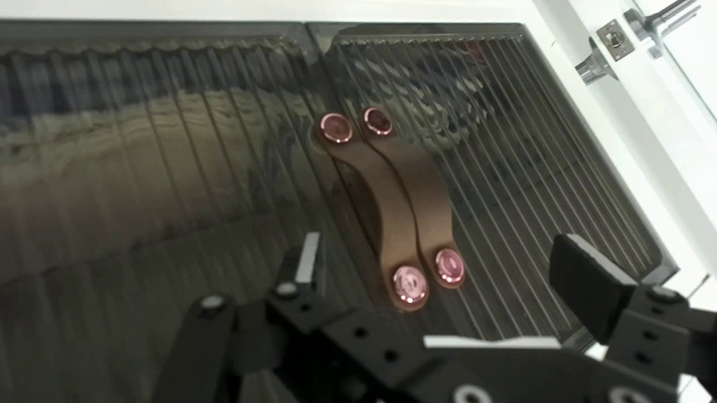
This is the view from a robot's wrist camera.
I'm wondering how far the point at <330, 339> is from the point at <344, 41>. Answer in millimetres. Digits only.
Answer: 189
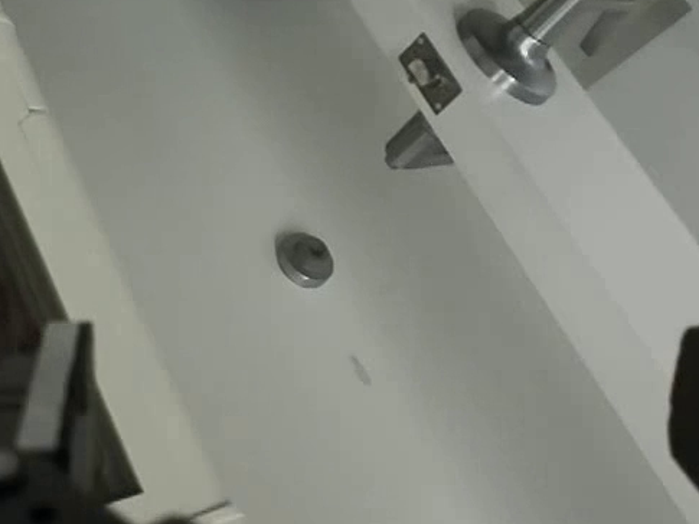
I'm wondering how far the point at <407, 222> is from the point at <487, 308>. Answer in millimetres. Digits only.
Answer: 110
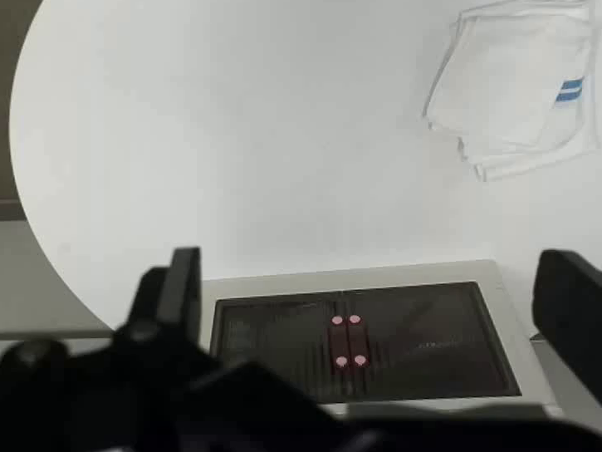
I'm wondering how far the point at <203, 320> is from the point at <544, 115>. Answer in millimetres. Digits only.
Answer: 545
